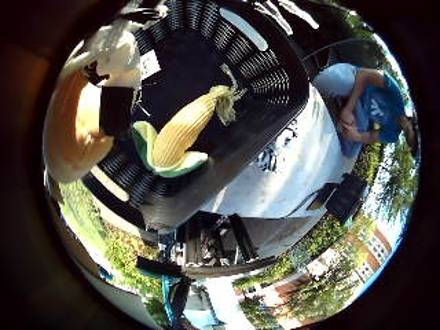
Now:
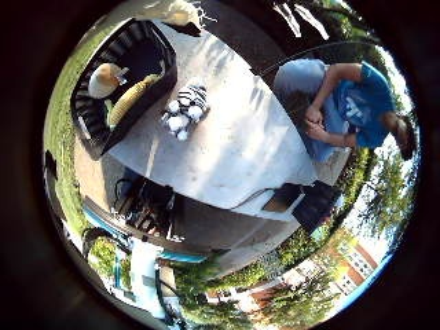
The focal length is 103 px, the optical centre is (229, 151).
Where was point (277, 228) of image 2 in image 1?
[302, 221]
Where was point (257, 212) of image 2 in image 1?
[302, 213]
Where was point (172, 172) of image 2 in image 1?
[243, 200]
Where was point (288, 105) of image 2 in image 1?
hidden
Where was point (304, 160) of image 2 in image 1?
[339, 158]
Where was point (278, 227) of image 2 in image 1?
[304, 220]
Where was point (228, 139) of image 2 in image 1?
[297, 157]
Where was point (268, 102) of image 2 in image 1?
[322, 113]
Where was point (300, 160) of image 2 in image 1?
[337, 159]
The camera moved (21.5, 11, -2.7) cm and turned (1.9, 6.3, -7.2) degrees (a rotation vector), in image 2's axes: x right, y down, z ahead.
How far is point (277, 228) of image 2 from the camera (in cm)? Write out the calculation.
In image 1: (302, 221)
Lens distortion: too large to triangulate
Depth by eye: about 210.7 cm
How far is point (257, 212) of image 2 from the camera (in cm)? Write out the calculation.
In image 1: (302, 213)
Lens distortion: too large to triangulate
Depth by eye: about 64.7 cm
